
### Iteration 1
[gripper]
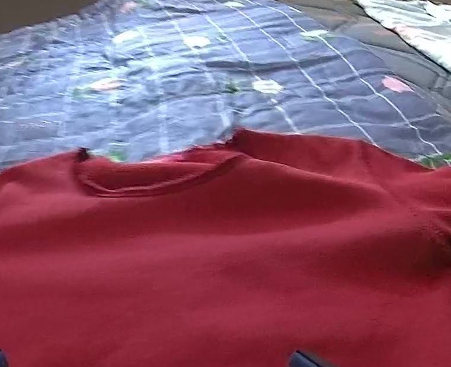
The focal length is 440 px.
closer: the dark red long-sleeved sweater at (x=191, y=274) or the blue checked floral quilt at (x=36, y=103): dark red long-sleeved sweater

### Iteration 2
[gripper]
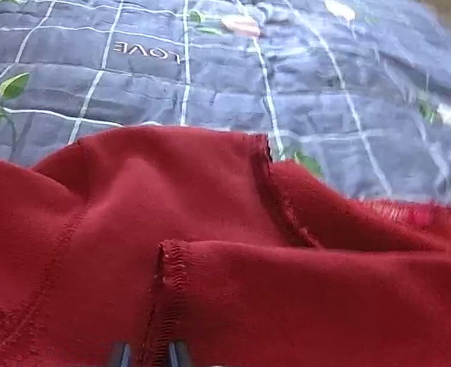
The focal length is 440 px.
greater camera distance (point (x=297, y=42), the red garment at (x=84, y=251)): point (x=297, y=42)
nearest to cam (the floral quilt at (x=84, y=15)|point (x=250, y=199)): point (x=250, y=199)

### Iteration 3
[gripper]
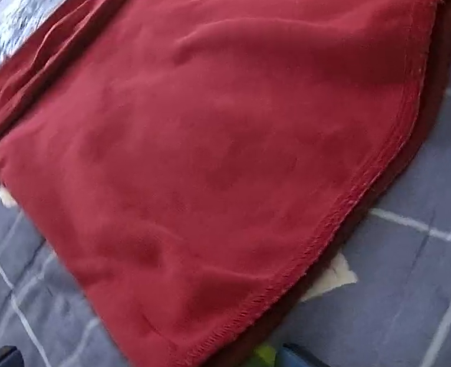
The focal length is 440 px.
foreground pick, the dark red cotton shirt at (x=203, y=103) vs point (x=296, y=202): point (x=296, y=202)

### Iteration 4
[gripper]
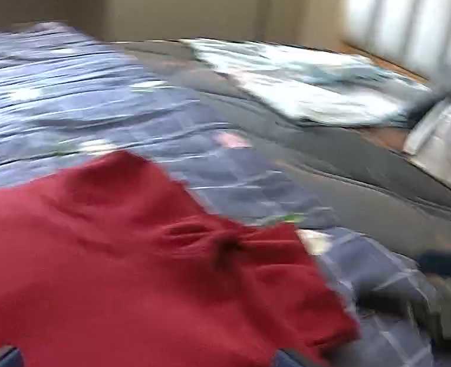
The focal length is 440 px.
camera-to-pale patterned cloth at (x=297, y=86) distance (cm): 99.4
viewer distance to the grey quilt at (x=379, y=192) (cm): 63.0
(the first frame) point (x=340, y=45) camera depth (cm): 66.0
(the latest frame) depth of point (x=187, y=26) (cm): 185.2
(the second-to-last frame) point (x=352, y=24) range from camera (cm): 20.0
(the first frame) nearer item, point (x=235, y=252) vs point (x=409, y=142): point (x=235, y=252)
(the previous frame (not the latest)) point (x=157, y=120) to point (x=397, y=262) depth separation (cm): 11.4
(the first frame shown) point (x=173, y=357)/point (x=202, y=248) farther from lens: point (x=202, y=248)
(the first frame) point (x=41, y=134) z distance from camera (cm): 52.4
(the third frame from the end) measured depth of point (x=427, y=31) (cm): 61.3
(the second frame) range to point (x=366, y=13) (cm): 59.7
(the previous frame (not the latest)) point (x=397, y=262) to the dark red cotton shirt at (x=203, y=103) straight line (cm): 14.6
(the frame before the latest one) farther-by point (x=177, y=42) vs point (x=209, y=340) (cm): 15.4
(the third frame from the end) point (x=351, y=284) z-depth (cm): 18.5
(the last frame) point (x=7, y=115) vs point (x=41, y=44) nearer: point (x=7, y=115)
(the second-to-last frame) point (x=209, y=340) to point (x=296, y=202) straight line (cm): 6.8
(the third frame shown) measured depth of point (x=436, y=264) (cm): 14.6
